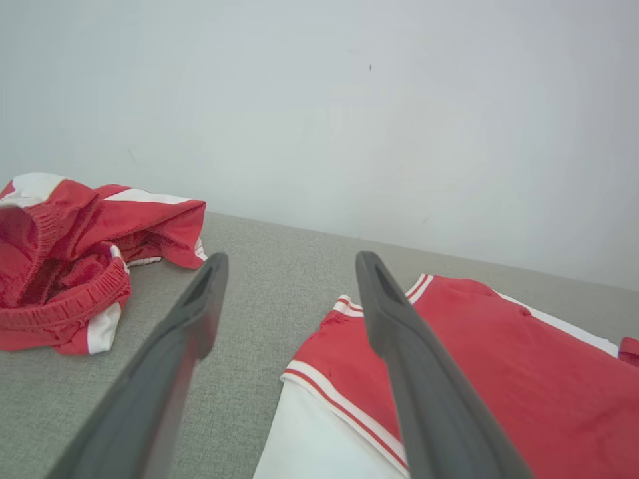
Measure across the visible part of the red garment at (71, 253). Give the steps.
Actual size ≈ 12.5 cm
Edge pixels: (56, 350), (82, 185)
Apparent size = √((82 - 56)² + (350 - 185)²) = 167 px
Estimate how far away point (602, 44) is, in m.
0.49
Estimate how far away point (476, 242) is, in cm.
65.0
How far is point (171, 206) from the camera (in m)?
0.31
